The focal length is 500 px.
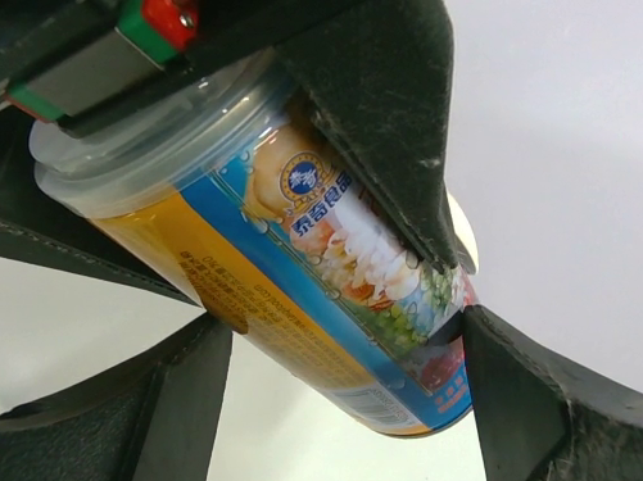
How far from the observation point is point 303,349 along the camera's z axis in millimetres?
118

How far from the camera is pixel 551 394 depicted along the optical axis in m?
0.078

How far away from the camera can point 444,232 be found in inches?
4.32

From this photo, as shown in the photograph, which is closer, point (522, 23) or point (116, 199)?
point (116, 199)

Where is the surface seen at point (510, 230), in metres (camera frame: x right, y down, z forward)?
(0.196, -0.011, 0.512)

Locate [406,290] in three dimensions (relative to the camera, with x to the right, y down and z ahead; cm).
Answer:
(2.0, 1.2, 11.6)

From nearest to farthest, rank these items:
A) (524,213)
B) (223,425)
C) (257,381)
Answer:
(223,425) → (257,381) → (524,213)

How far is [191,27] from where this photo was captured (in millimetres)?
68

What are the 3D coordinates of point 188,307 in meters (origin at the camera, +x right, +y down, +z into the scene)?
(-0.066, 0.033, 0.255)

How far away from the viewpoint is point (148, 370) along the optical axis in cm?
9.5

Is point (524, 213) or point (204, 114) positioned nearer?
point (204, 114)

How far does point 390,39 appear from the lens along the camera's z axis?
67mm

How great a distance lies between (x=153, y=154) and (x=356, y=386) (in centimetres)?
7.8

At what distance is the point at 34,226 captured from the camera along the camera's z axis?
0.109 metres

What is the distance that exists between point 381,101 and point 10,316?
18.8 cm

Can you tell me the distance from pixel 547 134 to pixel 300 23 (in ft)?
1.503

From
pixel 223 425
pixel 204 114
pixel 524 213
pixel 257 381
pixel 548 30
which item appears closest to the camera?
pixel 204 114

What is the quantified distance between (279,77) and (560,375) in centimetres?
7.1

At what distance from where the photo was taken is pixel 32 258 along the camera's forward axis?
0.385 ft

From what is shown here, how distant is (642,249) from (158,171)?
49.8 centimetres

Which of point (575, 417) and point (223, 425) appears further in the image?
point (223, 425)

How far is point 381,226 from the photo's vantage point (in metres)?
0.105

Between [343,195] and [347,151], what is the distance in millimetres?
13
